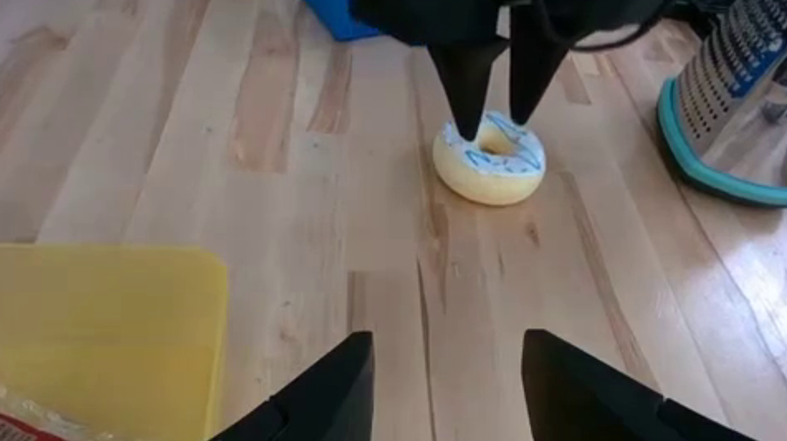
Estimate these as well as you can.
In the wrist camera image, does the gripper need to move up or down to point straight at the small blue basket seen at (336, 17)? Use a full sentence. To point straight at the small blue basket seen at (336, 17), the robot's hand shifts in its camera picture up.
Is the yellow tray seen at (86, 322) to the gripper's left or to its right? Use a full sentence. To grasp the yellow tray seen at (86, 322), the jaws have to slide left.
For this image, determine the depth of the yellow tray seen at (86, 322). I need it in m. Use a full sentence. From the viewpoint of this photo, the yellow tray seen at (86, 322) is 0.260 meters away.
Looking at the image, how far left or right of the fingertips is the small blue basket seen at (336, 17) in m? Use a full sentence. The lateral move that lines the hand up with the small blue basket seen at (336, 17) is 0.074 meters to the left.
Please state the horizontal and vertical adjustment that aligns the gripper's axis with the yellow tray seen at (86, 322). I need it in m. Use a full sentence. The sideways and vertical offset from the gripper's axis to the yellow tray seen at (86, 322) is 0.167 meters to the left and 0.061 meters down.
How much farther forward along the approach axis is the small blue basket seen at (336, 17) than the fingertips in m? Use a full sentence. Only counting the approach direction, the small blue basket seen at (336, 17) is forward of the fingertip plane by 0.424 meters.
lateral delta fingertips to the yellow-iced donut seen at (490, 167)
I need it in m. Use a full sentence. Lining my fingers up with the yellow-iced donut seen at (490, 167) takes a sideways move of 0.044 meters to the right.
